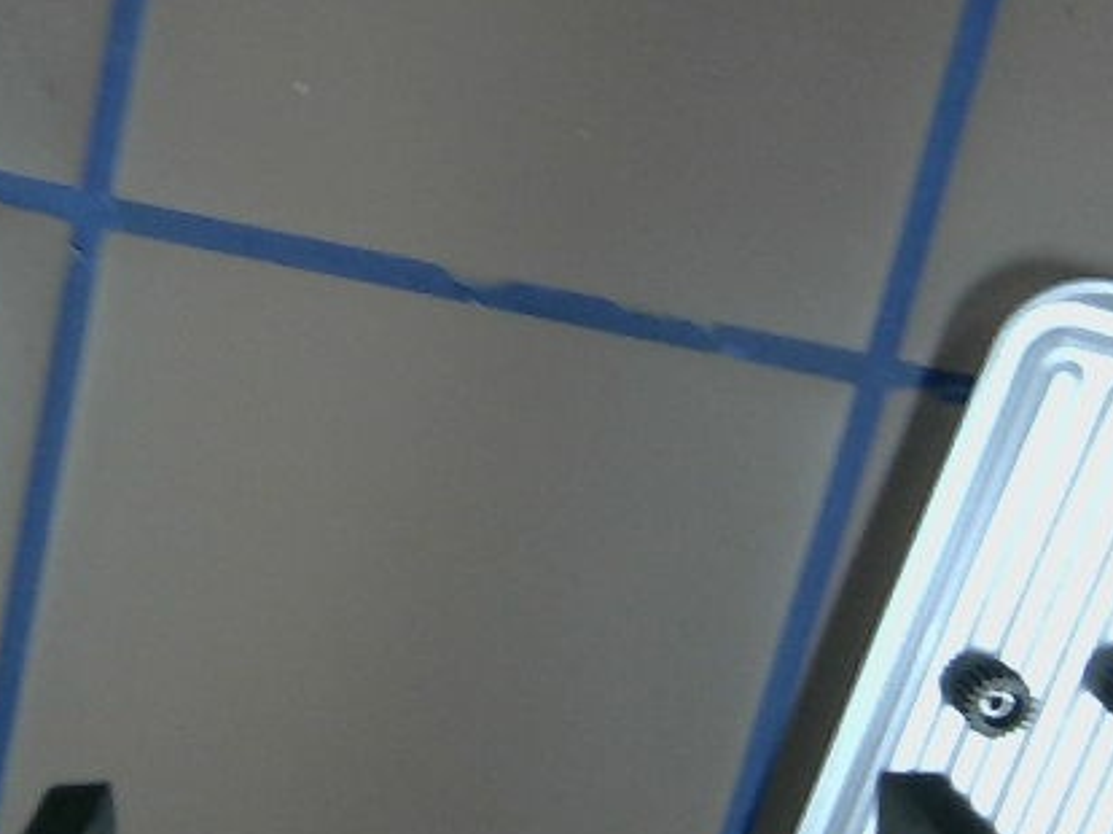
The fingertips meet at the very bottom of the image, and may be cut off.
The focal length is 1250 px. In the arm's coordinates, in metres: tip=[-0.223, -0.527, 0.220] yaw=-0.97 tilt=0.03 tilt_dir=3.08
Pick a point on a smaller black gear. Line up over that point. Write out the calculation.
Smaller black gear: pixel (985, 687)
Where the gripper would land: (448, 448)
Gap right in the picture ≈ 0.163 m
Gap up in the picture ≈ -0.077 m
Picture right, in the arm's axes = (cos(yaw), sin(yaw)) = (cos(-0.97), sin(-0.97)) = (0.565, -0.825)
Picture up, in the arm's axes = (-sin(yaw), cos(yaw)) = (0.825, 0.565)
Move = gap right * picture right + gap up * picture up = 0.163 * (0.565, -0.825) + (-0.077) * (0.825, 0.565) = (0.029, -0.178) m
New position = tip + move = (-0.223, -0.527) + (0.029, -0.178) = (-0.194, -0.705) m
Distance to move = sqrt(0.029^2 + (-0.178)^2) = 0.180 m
Lined up already (within 0.02 m)? 0.180 >= 0.02, so no
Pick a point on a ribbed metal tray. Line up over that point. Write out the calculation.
Ribbed metal tray: pixel (1084, 525)
Where the gripper would land: (448, 448)
Gap right in the picture ≈ 0.195 m
Gap up in the picture ≈ -0.028 m
Picture right, in the arm's axes = (cos(yaw), sin(yaw)) = (cos(-0.97), sin(-0.97)) = (0.565, -0.825)
Picture up, in the arm's axes = (-sin(yaw), cos(yaw)) = (0.825, 0.565)
Move = gap right * picture right + gap up * picture up = 0.195 * (0.565, -0.825) + (-0.028) * (0.825, 0.565) = (0.087, -0.177) m
New position = tip + move = (-0.223, -0.527) + (0.087, -0.177) = (-0.136, -0.704) m
Distance to move = sqrt(0.087^2 + (-0.177)^2) = 0.197 m
Lined up already (within 0.02 m)? 0.197 >= 0.02, so no
